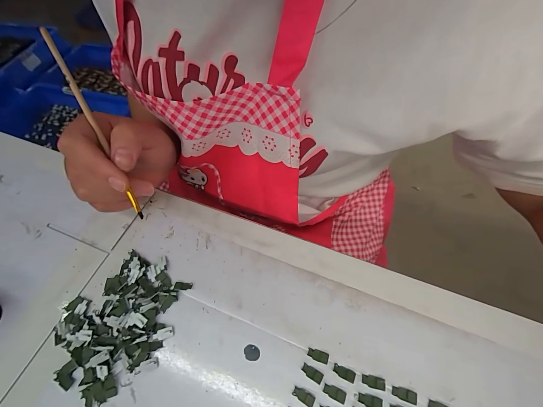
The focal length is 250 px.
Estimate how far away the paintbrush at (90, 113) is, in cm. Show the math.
Edge pixels: (41, 27), (143, 217)
Physical size across the view: about 16.3 cm
Size in pixels = sqrt((143 - 41)^2 + (217 - 27)^2) = 216 px
Distance from the camera = focal length * physical size / size in pixels = 250 * 16.3 / 216 = 18.9 cm
